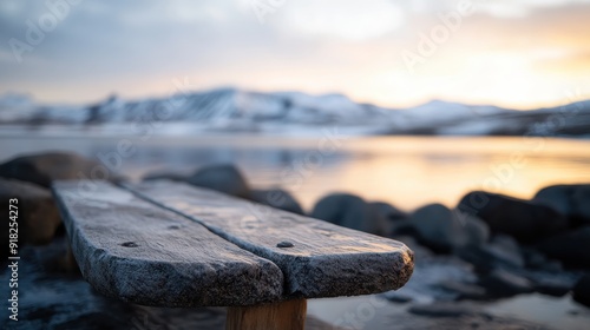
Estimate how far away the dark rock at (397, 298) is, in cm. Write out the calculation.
Edges: (385, 297), (412, 299)
Real size ≈ 23.6 cm
Size in the image = sqrt((412 - 385)^2 + (299 - 297)^2) = 27 px
Focal length ≈ 530 px
Depth = focal length * real size / size in the image = 530 * 23.6 / 27 = 463.3 cm
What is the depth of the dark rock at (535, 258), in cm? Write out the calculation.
Edges: (523, 258), (546, 258)
Real size ≈ 27.5 cm
Size in the image = 546 - 523 = 23 px
Depth = focal length * real size / size in the image = 530 * 27.5 / 23 = 633.7 cm
